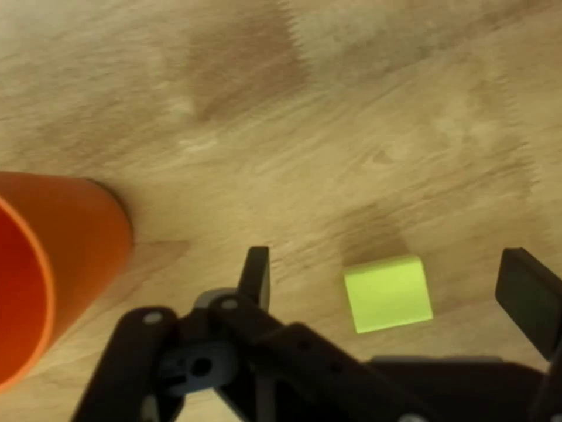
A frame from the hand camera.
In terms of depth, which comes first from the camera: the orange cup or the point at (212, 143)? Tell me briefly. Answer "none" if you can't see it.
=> The closer one is the orange cup.
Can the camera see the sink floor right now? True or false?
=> false
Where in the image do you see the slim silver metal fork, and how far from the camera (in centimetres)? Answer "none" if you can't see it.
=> none
